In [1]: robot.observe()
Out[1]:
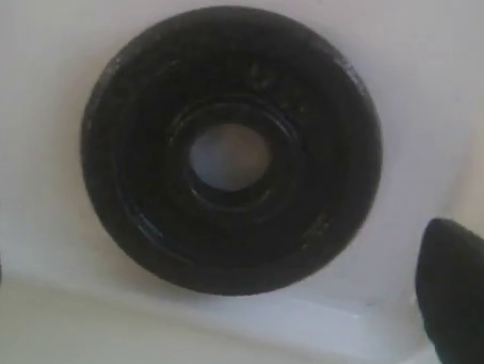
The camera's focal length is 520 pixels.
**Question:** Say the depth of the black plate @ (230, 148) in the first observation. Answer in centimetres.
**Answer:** 17.5

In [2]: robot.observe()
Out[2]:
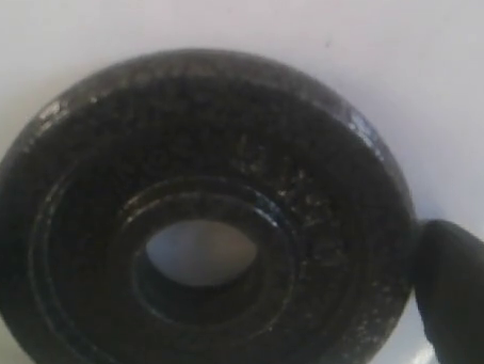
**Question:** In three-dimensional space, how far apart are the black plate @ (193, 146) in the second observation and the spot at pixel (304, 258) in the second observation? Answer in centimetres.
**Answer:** 3.1

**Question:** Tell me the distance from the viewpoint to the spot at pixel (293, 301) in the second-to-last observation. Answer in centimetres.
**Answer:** 19.5

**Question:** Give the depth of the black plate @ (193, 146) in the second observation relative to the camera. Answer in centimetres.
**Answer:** 9.3

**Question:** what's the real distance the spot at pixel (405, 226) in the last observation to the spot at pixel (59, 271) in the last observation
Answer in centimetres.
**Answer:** 6.7

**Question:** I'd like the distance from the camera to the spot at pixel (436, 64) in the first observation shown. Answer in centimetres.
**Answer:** 17.4

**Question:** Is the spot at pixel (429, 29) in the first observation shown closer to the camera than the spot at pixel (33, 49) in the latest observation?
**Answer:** no

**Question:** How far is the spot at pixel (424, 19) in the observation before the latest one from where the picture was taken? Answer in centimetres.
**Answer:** 16.9

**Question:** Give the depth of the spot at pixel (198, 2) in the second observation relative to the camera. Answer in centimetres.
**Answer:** 9.8

